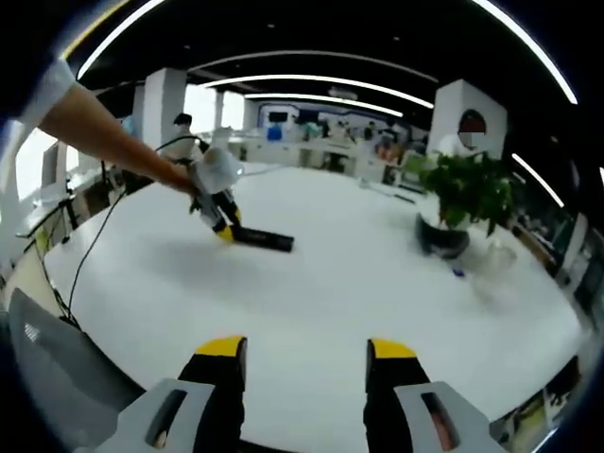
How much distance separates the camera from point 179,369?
6.21 inches

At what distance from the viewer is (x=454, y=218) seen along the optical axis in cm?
43.2

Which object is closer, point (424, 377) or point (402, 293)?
point (424, 377)

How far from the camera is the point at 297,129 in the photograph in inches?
126.08

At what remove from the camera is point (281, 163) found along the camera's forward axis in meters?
2.626

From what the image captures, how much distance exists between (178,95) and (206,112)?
1.083 meters

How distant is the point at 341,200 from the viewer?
0.705 m

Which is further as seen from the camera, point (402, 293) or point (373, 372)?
point (402, 293)

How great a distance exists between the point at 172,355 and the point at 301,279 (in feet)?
0.779

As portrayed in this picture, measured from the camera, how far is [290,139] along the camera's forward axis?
3.188 m

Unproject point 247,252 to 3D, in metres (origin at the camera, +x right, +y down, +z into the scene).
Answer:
(-0.108, 0.051, 0.381)

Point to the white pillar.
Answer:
(493,118)

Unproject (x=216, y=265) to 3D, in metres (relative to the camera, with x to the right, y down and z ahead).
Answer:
(-0.156, 0.069, 0.338)

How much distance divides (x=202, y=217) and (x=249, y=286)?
0.149 m

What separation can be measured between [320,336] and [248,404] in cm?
13.2

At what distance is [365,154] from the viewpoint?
253.4cm

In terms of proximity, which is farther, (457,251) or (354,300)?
(457,251)

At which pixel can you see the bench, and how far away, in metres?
(378, 283), 0.341 metres

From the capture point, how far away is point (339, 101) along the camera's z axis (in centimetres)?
392.7
